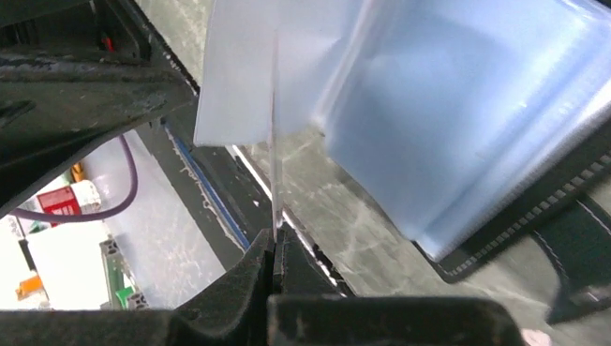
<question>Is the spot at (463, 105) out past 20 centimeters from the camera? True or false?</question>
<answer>False</answer>
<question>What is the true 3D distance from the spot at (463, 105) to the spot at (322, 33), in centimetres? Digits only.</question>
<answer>5.4</answer>
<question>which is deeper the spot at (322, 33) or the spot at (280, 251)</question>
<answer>spot at (322, 33)</answer>
